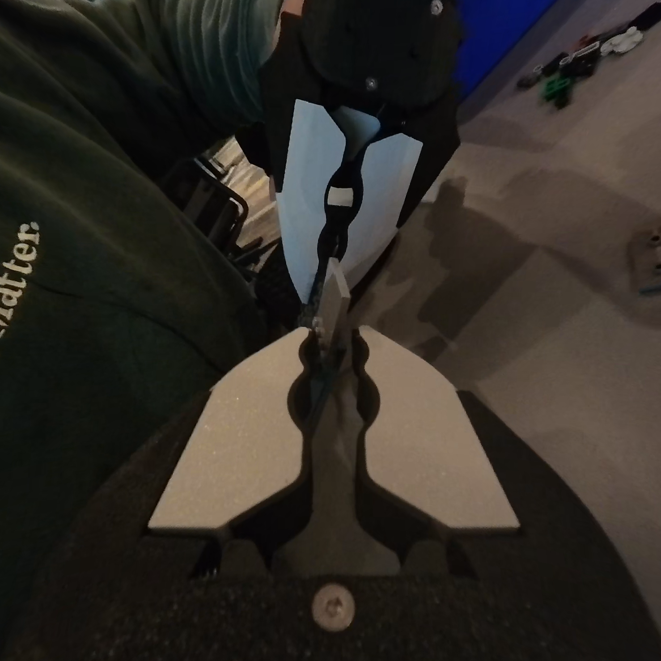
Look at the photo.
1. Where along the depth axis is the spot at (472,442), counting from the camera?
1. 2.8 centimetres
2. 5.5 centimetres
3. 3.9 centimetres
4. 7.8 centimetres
4. 7.8 centimetres
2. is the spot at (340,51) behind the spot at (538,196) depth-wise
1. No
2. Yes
1. No
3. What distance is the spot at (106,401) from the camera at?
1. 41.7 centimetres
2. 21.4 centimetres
2. 21.4 centimetres
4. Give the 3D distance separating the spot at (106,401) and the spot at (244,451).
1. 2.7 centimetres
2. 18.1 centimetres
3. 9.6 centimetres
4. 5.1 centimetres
2. 18.1 centimetres
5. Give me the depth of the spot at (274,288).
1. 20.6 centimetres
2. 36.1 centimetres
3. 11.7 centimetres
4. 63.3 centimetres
2. 36.1 centimetres
